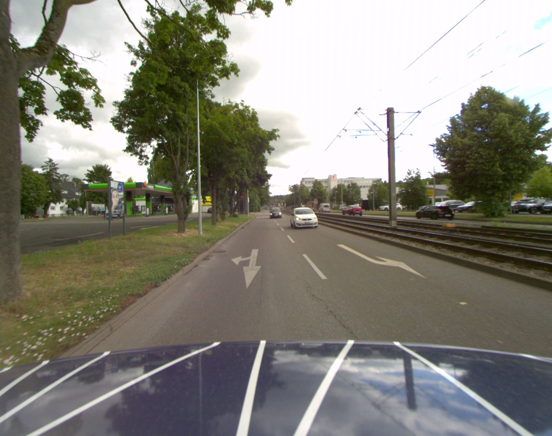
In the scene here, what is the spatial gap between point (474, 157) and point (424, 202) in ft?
82.1

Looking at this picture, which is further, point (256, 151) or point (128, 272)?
point (256, 151)

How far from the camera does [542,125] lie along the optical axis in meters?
21.1

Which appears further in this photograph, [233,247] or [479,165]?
[479,165]

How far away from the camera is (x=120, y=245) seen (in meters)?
9.66

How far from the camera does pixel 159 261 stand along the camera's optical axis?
7366mm

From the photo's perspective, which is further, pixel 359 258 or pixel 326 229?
pixel 326 229

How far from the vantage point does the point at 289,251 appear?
33.9 feet

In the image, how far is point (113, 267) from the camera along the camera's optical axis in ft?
20.9

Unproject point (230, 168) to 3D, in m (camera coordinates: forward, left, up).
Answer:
(16.51, 3.04, 3.17)

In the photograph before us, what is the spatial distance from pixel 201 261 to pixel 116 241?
479cm

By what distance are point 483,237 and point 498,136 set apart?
51.5 ft

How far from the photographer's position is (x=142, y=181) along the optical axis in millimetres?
39477

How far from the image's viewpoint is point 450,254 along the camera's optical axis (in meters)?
7.90

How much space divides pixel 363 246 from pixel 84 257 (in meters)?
9.48

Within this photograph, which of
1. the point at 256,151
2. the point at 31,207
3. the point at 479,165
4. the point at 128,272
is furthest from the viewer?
the point at 31,207

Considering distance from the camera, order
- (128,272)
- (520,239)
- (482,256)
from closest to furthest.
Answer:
(128,272) → (482,256) → (520,239)

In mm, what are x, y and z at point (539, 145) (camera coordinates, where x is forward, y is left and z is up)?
(21190, -20374, 5633)

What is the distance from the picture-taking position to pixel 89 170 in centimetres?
6202

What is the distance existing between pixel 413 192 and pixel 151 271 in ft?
156

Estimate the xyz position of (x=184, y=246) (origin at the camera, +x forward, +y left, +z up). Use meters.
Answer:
(9.96, 3.60, -1.10)

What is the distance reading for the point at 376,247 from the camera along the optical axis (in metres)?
10.2

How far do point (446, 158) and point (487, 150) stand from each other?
3097 mm
